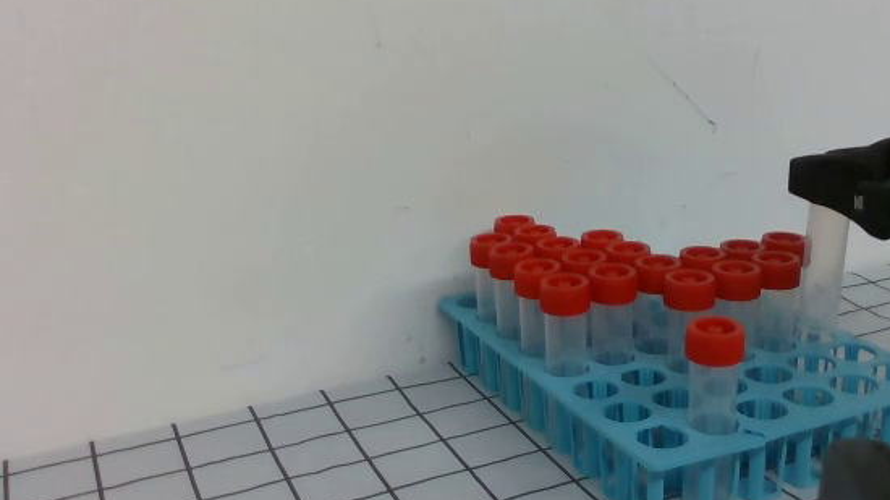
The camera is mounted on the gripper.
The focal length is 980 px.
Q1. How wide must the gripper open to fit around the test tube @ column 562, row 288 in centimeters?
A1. Maybe 2.4 cm.

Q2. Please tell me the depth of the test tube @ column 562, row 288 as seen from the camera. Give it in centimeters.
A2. Roughly 55.5 cm from the viewpoint.

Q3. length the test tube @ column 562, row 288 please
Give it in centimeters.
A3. I'd put the test tube @ column 562, row 288 at 6.2 cm.

